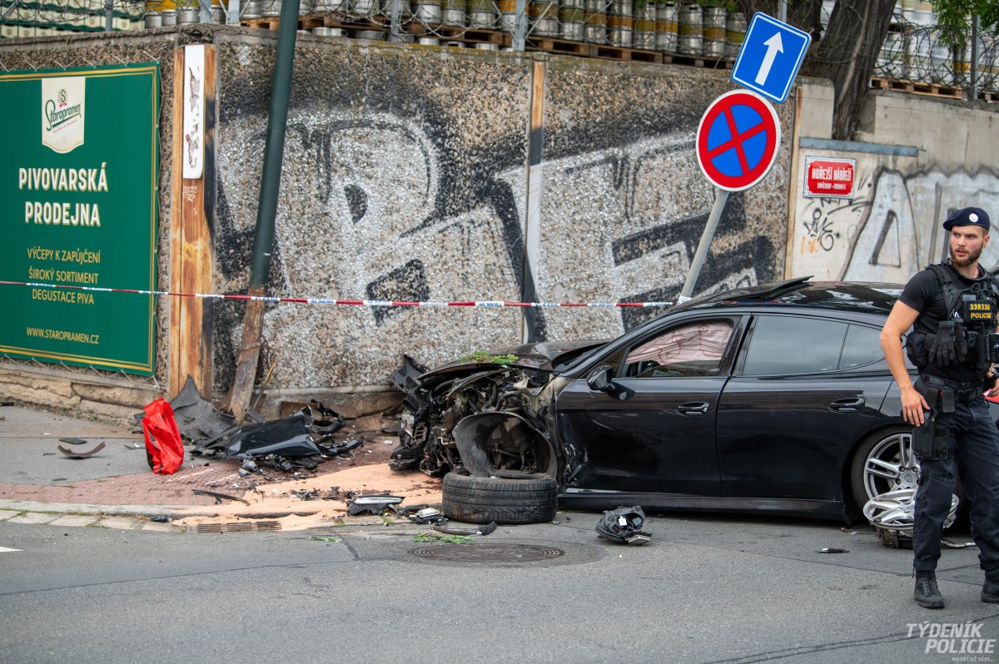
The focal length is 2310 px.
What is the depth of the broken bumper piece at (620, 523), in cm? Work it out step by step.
Edge pixels: (597, 533), (651, 533)
True span ≈ 32.5 cm
Apparent span = 651 − 597 = 54 px
Distance from the camera = focal length × true span / apparent span = 2310 × 32.5 / 54 = 1390.3 cm
